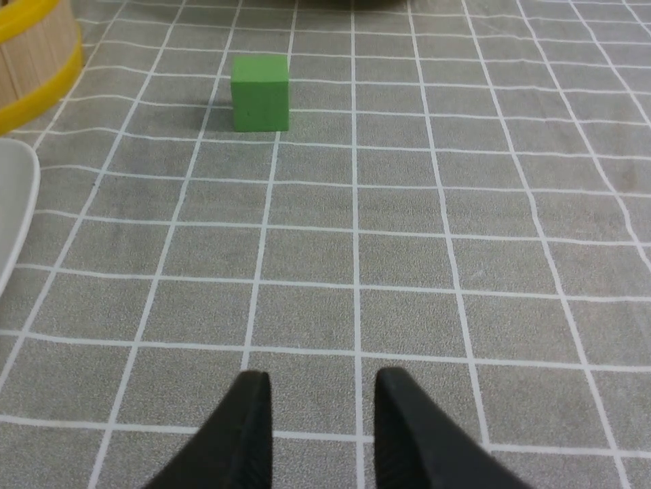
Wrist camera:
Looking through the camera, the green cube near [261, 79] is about 0.365 m away.
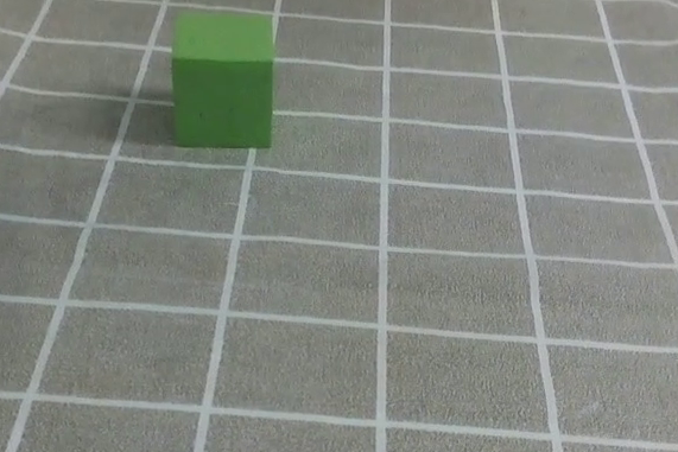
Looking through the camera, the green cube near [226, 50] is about 0.366 m away.
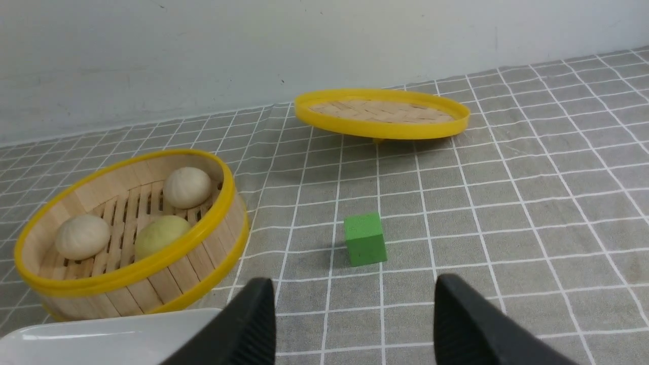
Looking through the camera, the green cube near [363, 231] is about 0.419 m away.
